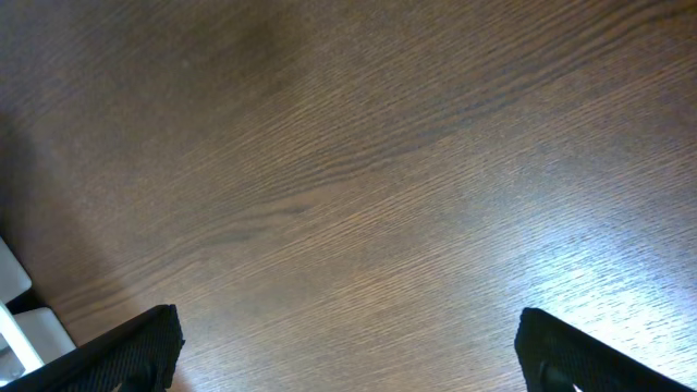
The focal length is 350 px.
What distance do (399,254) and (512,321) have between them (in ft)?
0.319

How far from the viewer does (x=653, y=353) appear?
0.247 m

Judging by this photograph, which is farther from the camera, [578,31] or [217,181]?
[217,181]

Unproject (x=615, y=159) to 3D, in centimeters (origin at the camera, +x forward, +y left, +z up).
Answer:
(23.0, -17.8, 2.3)

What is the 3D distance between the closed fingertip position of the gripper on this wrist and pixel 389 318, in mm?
196

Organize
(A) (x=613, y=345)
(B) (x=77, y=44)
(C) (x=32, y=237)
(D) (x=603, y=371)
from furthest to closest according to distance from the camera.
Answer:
(C) (x=32, y=237)
(B) (x=77, y=44)
(A) (x=613, y=345)
(D) (x=603, y=371)

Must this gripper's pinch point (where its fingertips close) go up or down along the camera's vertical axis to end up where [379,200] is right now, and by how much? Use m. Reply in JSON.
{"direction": "up", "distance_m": 0.030}

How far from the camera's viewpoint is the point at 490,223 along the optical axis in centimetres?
25.1

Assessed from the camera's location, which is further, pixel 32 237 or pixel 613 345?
pixel 32 237

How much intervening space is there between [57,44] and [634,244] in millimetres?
460

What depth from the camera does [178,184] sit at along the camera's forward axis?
11.33 inches

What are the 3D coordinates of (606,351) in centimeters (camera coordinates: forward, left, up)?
(6.7, -5.0, -3.0)

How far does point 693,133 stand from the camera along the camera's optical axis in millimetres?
220

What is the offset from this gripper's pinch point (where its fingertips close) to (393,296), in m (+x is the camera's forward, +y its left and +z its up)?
(0.178, -0.038, -0.044)

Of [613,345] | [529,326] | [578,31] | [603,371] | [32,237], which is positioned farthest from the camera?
[32,237]

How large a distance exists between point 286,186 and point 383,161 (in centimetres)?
7.7

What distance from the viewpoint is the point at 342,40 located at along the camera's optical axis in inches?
9.70

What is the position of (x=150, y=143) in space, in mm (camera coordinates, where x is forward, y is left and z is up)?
(286, 158, 42)

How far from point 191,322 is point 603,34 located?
0.377 m

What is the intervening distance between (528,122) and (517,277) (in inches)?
4.32

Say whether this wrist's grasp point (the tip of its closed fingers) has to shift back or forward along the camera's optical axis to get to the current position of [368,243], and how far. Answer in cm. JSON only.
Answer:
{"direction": "forward", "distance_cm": 17.4}

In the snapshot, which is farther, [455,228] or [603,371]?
[455,228]

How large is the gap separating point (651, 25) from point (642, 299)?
179 millimetres

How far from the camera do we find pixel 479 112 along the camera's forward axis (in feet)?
0.785

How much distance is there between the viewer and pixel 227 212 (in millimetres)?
285

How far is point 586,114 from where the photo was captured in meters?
0.228

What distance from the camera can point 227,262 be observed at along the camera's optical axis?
29.3 centimetres
